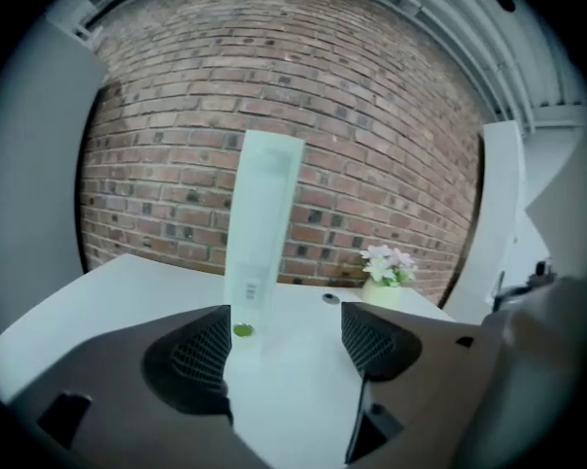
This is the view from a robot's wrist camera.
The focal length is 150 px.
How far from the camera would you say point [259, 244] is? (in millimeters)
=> about 149mm
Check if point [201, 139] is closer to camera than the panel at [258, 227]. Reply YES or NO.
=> NO
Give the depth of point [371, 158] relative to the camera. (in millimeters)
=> about 434mm
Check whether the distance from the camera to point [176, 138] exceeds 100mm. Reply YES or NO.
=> YES
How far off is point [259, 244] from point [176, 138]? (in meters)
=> about 0.480m
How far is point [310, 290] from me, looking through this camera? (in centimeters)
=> about 46.0cm
